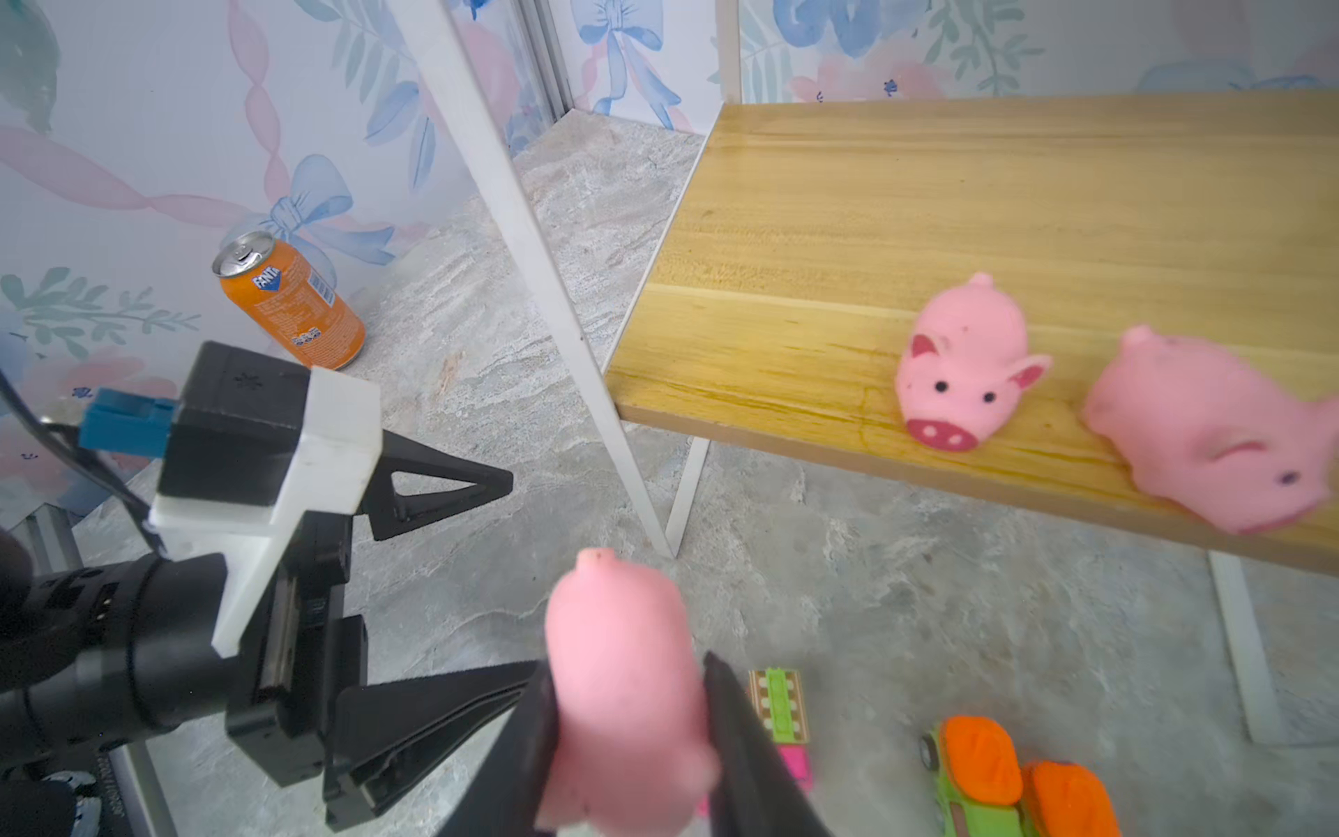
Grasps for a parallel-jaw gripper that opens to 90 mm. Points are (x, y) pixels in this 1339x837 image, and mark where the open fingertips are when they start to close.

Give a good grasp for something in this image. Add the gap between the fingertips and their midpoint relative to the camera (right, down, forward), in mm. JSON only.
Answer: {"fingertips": [[902, 295], [1009, 487]], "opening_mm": 70, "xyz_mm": [97, -11, 144]}

